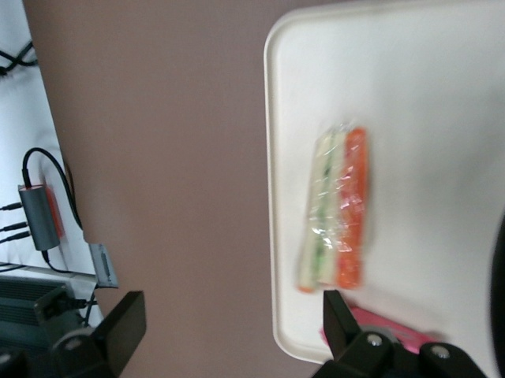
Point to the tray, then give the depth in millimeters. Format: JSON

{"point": [394, 94], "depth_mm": 267}

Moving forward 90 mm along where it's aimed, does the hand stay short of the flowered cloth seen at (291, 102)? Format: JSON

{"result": null}

